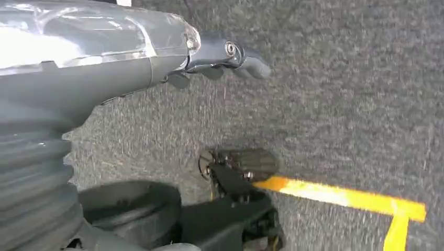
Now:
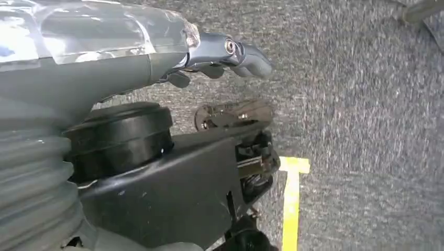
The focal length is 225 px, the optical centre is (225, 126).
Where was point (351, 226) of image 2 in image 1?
out of view
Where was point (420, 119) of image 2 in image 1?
out of view
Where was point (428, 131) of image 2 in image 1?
out of view
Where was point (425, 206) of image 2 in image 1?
out of view
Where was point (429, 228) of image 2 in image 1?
out of view
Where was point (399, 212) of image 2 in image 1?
out of view
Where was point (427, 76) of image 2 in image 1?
out of view
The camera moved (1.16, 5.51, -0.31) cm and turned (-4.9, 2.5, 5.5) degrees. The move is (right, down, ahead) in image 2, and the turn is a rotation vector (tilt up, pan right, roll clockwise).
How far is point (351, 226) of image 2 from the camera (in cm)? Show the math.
In image 1: out of view, so can't triangulate
Depth by eye ≈ 46.5 cm
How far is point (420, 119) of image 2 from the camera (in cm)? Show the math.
In image 1: out of view, so can't triangulate
Depth by eye ≈ 40.9 cm
